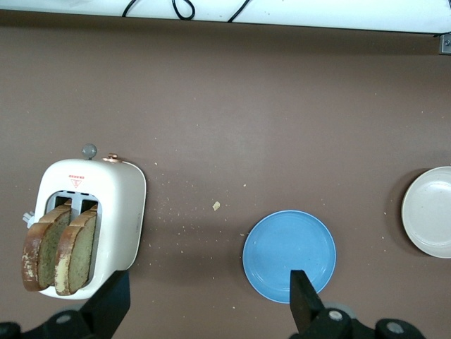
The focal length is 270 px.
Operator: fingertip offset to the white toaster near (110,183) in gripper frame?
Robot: Left by 7 in / up by 1 in / forward by 10 in.
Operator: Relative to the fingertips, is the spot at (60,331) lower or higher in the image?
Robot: Lower.
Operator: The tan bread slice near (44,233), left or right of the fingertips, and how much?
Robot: Left by 9 in.
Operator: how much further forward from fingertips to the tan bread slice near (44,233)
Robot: 8 in.
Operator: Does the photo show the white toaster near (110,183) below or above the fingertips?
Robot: Above.
